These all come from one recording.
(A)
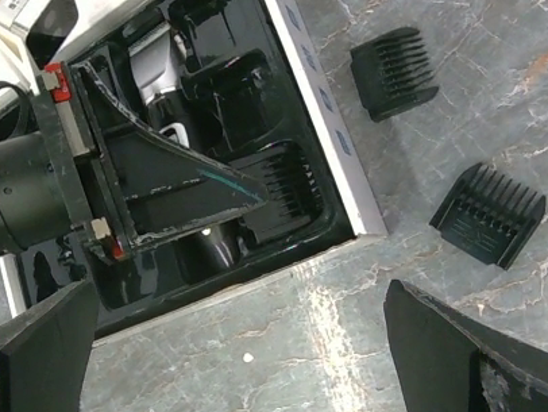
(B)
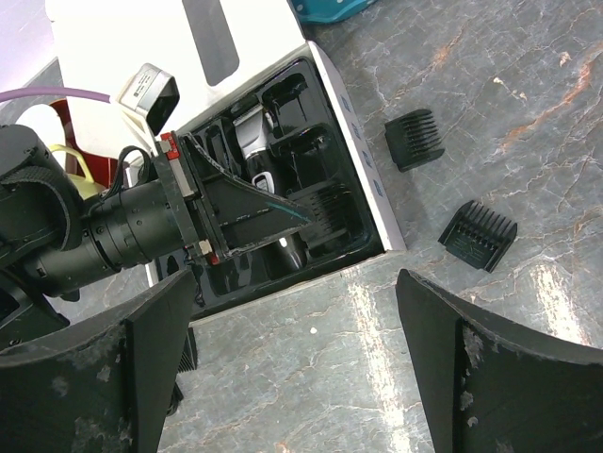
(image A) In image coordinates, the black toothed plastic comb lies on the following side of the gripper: right.
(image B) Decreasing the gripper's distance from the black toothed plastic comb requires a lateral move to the right.
